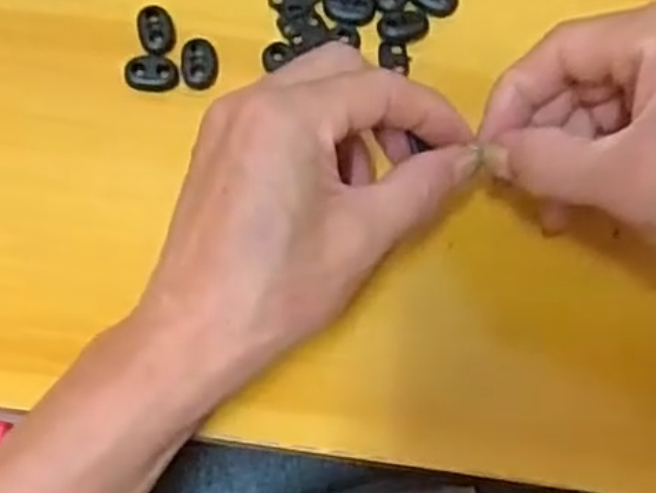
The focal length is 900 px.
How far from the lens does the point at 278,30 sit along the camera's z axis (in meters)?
0.399

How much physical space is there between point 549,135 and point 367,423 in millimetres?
122

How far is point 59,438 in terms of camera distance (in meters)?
0.276

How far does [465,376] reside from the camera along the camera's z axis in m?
0.360

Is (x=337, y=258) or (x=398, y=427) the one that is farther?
(x=398, y=427)

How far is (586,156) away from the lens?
311mm

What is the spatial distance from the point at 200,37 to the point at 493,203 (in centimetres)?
14.2

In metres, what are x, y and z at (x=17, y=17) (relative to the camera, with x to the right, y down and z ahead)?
(-0.134, -0.097, 0.395)

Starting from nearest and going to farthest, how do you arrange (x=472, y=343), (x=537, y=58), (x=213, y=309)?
(x=213, y=309) → (x=537, y=58) → (x=472, y=343)

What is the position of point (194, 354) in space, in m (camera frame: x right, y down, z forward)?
(-0.043, 0.035, 0.287)

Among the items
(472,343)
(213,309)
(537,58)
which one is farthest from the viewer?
(472,343)

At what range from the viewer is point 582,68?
12.75 inches

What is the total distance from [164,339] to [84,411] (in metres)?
0.034

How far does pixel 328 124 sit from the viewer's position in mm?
296

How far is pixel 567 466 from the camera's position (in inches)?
13.63

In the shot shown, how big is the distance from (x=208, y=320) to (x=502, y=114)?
0.430 feet

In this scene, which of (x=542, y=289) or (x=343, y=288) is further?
(x=542, y=289)

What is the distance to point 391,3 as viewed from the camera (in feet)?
1.329

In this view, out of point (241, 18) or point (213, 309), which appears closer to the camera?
point (213, 309)

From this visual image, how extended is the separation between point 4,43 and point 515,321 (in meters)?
0.244

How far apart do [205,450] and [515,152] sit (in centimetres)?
18.1

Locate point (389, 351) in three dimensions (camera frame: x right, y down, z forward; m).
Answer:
(0.024, 0.042, 0.354)

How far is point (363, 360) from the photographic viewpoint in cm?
35.0
